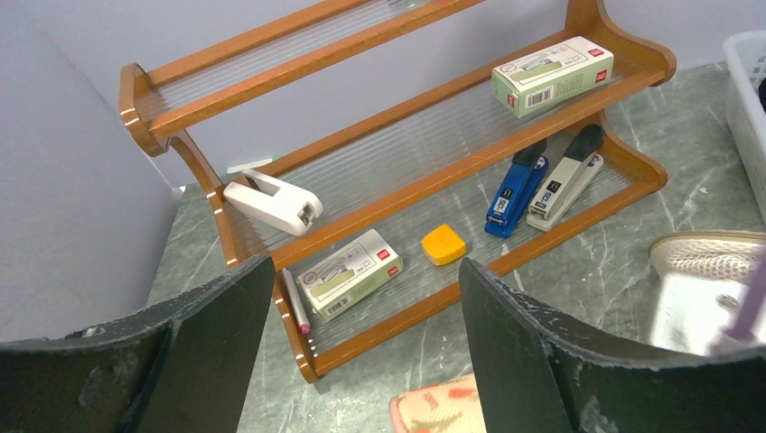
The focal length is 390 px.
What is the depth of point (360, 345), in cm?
42.3
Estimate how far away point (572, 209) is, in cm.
49.9
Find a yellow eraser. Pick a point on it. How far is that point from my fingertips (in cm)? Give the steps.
Where the fingertips would meet: at (365, 264), depth ≈ 14.9 cm
Yellow eraser: at (445, 247), depth ≈ 46.8 cm
Ahead = object depth - fingertip depth = 46.8 - 14.9 = 31.9 cm
Right of the fingertips ≈ 8.3 cm
Down from the fingertips ≈ 1.7 cm
Distance = sqrt(ahead^2 + right^2 + down^2) = sqrt(31.9^2 + 8.3^2 + 1.7^2) = 33.0 cm
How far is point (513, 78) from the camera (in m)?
0.403
